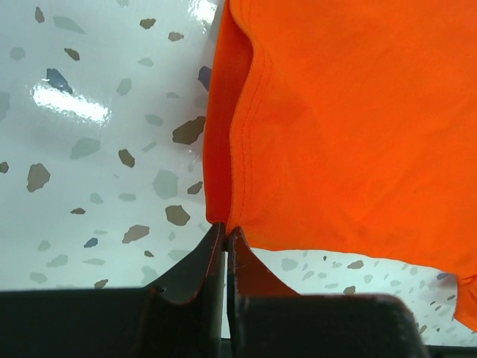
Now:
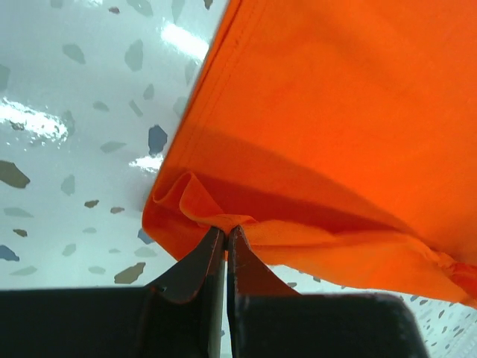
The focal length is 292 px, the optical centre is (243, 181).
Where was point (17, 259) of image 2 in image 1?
[70, 92]
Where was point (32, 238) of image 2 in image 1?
[85, 64]
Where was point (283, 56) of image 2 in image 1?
out of view
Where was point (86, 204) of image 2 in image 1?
[141, 23]
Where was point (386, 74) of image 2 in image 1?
out of view
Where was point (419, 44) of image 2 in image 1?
out of view
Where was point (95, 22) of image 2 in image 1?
out of view
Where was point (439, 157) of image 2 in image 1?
out of view
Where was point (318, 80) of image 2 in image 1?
out of view
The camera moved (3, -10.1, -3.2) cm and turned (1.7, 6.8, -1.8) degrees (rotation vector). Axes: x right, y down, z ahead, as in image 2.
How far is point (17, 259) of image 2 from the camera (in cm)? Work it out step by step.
Same point in image 1: (70, 92)
Lens distortion: small
With the camera's turn undone = (70, 92) rotated by (-1.7, -6.8, 1.8) degrees = (24, 88)
Shift in y = 88 - 259 = -171 px
Pixels from centre = 88 - 181 = -93 px
Depth = (focal length * move down - pixels from centre * move ahead) / shift = (292 * (-10.1) - (-93) * (-3.2)) / (-171) = (-2949.2 - 297.6) / (-171) = -3246.8 / (-171) = 19.0 cm
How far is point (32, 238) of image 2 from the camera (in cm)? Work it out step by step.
Same point in image 1: (85, 64)
Lens distortion: small
With the camera's turn undone = (85, 64) rotated by (-1.7, -6.8, 1.8) degrees = (43, 60)
Shift in y = 60 - 238 = -178 px
Pixels from centre = 60 - 181 = -121 px
Depth = (focal length * move down - pixels from centre * move ahead) / shift = (292 * (-10.1) - (-121) * (-3.2)) / (-178) = (-2949.2 - 387.2) / (-178) = -3336.4 / (-178) = 18.7 cm
